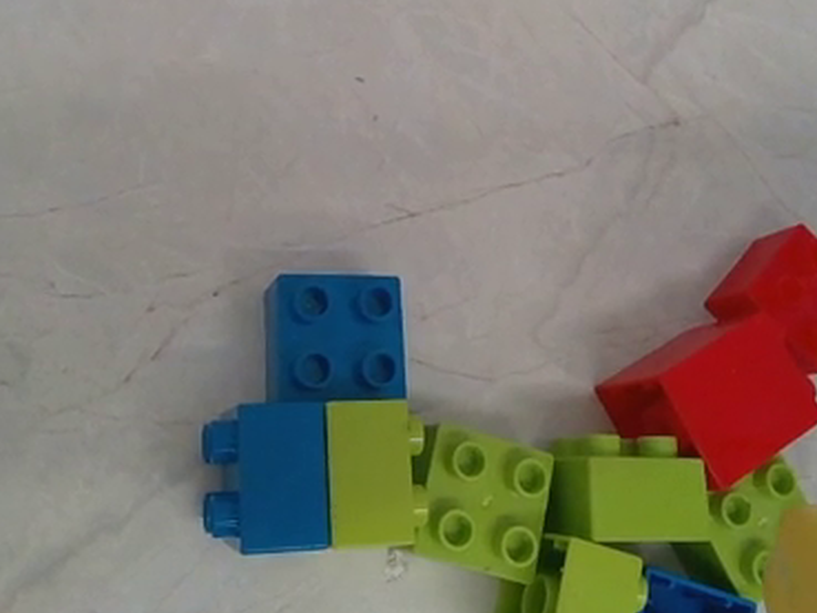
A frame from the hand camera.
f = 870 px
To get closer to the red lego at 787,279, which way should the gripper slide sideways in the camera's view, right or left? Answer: right
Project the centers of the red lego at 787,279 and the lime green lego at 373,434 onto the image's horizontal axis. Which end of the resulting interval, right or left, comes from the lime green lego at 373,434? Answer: left
